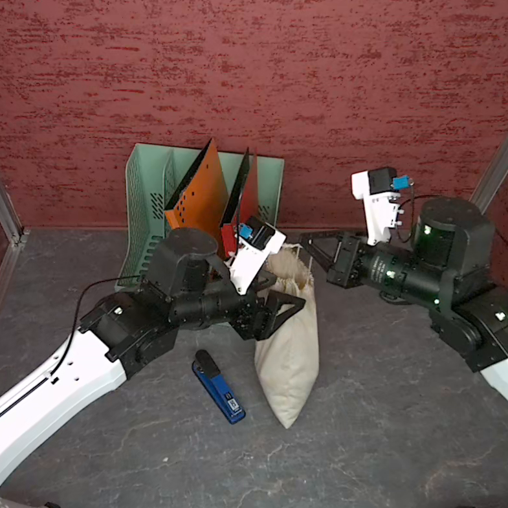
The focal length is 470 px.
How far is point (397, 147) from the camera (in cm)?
107.1
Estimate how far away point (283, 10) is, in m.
0.84
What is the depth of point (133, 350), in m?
0.48
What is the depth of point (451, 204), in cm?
48.6
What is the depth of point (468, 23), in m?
0.86
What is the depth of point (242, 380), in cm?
96.7
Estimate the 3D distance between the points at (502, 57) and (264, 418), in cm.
84.4
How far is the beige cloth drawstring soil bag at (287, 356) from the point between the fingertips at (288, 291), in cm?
18.4
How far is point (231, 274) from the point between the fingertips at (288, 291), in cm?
10.1
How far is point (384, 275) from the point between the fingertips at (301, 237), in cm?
13.5
